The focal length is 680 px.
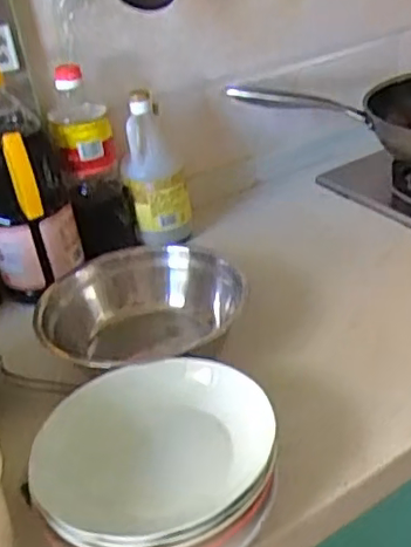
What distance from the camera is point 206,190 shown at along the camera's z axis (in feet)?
3.582

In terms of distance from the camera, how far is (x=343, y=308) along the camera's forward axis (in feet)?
2.637

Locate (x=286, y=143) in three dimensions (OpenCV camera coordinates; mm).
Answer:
(132, -208, 1087)

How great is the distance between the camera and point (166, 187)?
0.932 meters

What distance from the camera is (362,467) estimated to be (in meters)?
0.599

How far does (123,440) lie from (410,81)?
0.781m

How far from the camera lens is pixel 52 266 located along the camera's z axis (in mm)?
871

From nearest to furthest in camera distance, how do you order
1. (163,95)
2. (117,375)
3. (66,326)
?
(117,375) → (66,326) → (163,95)

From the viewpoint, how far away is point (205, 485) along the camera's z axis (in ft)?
1.848

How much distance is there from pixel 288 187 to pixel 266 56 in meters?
0.215

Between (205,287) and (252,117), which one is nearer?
(205,287)

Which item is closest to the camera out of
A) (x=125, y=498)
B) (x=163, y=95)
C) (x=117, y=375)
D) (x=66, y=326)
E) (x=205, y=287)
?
(x=125, y=498)

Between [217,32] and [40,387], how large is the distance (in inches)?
22.53

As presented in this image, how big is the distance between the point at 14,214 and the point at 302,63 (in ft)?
1.729

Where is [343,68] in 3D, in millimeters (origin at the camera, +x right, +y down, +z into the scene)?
(234, -343, 1128)

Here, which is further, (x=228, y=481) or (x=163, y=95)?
(x=163, y=95)

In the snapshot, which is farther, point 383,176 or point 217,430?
point 383,176

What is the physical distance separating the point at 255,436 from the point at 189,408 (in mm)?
76

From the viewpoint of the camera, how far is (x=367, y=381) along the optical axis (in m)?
0.705

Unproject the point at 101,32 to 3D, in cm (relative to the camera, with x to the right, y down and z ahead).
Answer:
(-13.1, -31.1, 90.0)

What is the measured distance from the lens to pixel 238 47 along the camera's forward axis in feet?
3.356

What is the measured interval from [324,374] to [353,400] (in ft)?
0.154

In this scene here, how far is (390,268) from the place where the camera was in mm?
866
